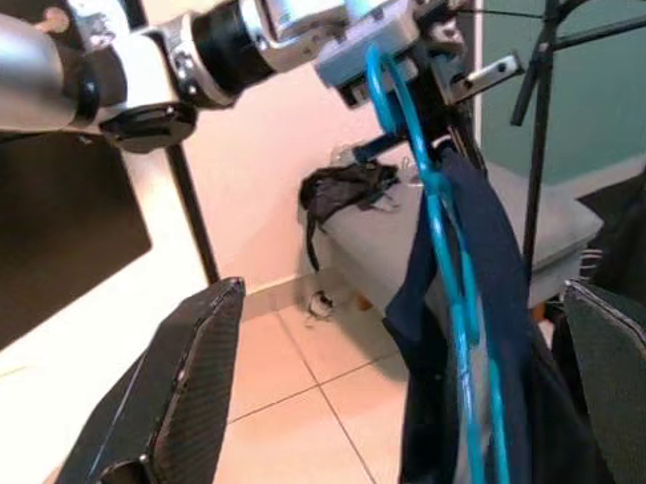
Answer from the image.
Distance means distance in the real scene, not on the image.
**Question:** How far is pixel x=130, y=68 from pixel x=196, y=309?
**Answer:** Just about 29.9 centimetres.

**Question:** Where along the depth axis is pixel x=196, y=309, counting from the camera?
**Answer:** It's roughly 9.6 centimetres from the lens.

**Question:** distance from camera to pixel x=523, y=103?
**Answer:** It's 66.2 centimetres away.

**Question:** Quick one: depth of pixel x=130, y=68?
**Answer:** Pixel x=130, y=68 sits about 35.0 centimetres away.

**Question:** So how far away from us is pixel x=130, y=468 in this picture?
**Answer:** Its depth is about 6.8 centimetres.

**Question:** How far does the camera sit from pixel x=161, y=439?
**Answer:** That's 7.2 centimetres.

